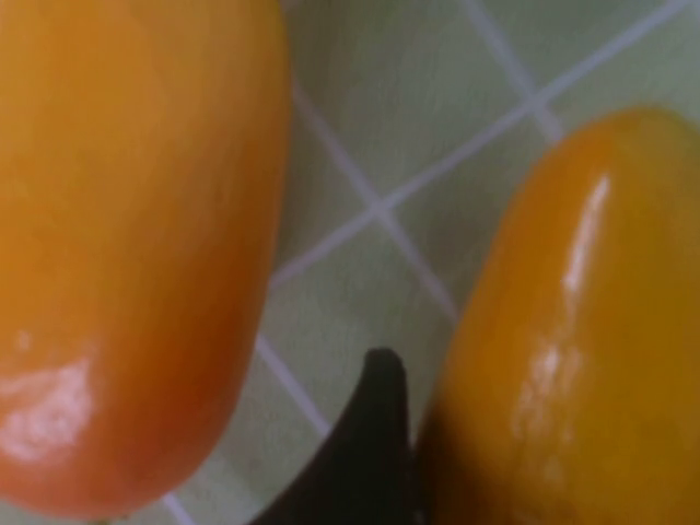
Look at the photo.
I'm trying to tell which is farther from the camera, pixel (386, 290) or pixel (26, 209).
Options: pixel (386, 290) | pixel (26, 209)
Answer:
pixel (386, 290)
camera to pixel (459, 34) distance pls
Options: 0.235 m | 0.062 m | 0.151 m | 0.097 m
Answer:
0.151 m
How far from the camera would you say pixel (377, 171) is?
Options: 0.155 m | 0.268 m
Answer:
0.155 m
Judge whether pixel (128, 346) lies more than 0.045 m away from the camera.
Options: No | Yes
Answer:
Yes
